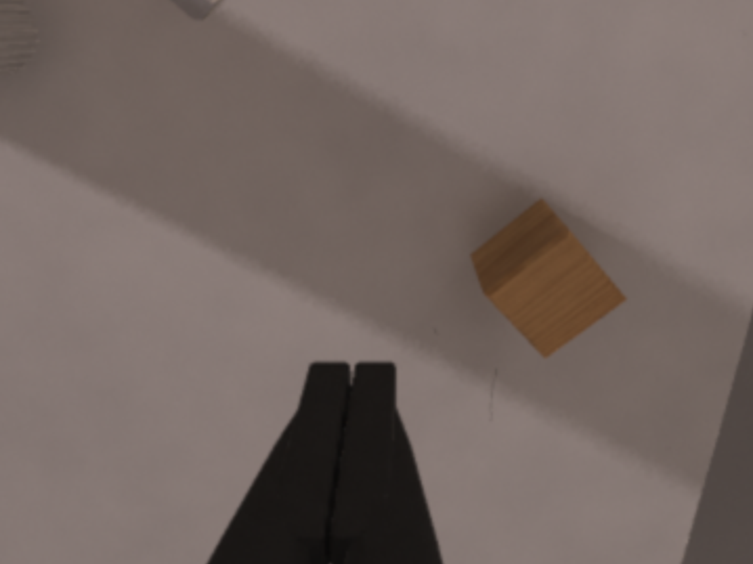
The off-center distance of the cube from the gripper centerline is five centimetres to the right.
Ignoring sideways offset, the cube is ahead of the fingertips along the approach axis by six centimetres.
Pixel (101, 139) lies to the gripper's left.
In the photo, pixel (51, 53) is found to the left of the gripper.
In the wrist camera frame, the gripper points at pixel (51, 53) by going up.
